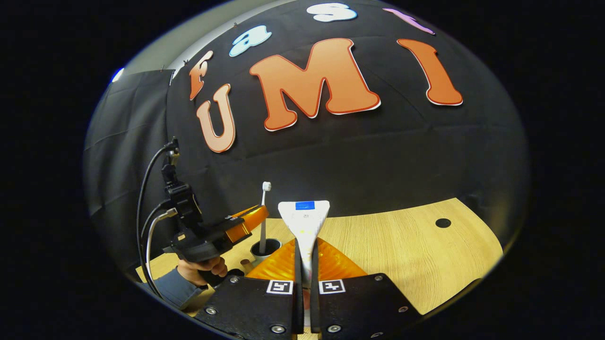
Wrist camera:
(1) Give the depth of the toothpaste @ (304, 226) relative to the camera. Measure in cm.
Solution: 13 cm
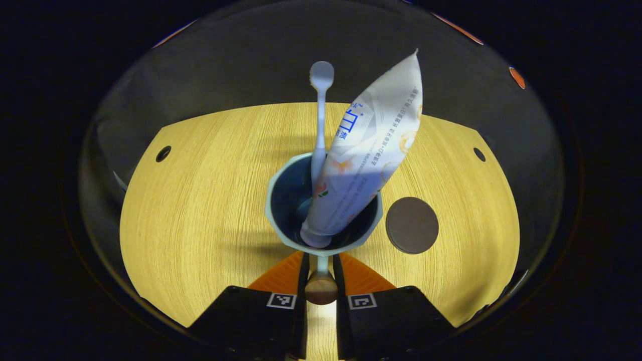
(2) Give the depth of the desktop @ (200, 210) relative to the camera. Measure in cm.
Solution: 22 cm
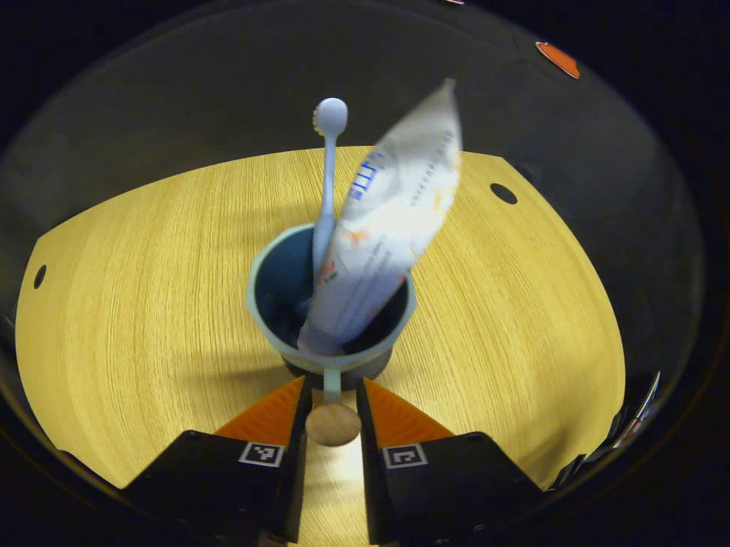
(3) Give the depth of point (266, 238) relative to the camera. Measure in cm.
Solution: 27 cm
